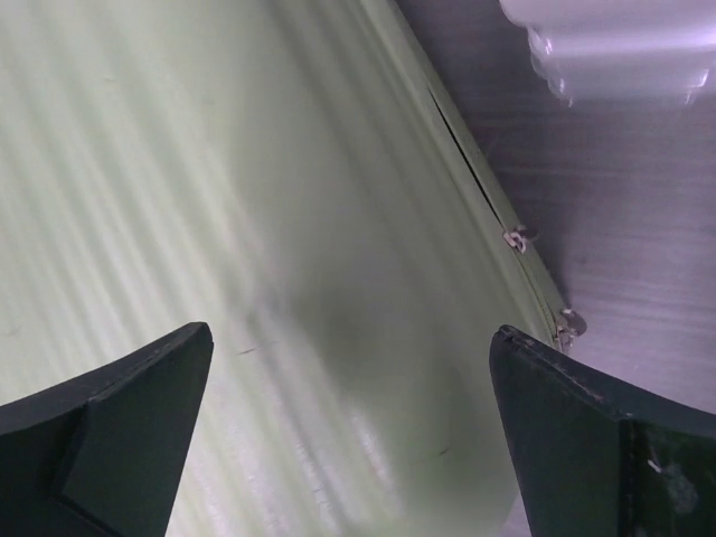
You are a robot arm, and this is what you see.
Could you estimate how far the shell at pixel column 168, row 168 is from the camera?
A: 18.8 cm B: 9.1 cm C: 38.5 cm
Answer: A
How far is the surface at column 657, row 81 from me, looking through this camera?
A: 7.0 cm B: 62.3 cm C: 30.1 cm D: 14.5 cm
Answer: C
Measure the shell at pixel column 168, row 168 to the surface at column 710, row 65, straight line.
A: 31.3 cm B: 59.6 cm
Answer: A
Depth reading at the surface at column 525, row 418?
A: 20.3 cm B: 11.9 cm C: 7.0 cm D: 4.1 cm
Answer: B
